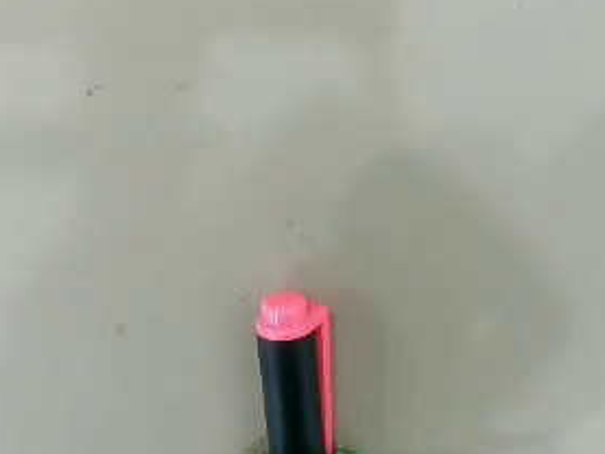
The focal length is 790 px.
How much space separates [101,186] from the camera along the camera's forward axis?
0.137 meters

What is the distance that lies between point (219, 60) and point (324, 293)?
4.6 centimetres

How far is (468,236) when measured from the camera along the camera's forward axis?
14.1 cm

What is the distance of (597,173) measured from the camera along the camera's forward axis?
137 mm

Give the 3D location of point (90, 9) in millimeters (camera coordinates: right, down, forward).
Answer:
(-36, -37, 128)

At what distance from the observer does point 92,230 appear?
13.9 cm

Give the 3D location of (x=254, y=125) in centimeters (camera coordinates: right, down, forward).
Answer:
(-0.8, -1.7, 13.4)

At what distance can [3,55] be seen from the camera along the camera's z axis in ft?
0.426

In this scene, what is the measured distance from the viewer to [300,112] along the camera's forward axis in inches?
5.27

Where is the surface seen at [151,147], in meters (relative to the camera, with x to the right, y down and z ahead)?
(-0.026, -0.014, 0.135)

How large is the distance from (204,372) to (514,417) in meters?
0.062

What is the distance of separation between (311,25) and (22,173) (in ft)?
0.187

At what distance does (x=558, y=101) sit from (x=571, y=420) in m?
0.064

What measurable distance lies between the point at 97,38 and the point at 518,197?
0.079 metres

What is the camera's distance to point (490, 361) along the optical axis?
0.147m

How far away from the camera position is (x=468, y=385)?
5.86 inches

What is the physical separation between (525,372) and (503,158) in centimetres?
4.3

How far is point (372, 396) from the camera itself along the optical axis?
0.490ft
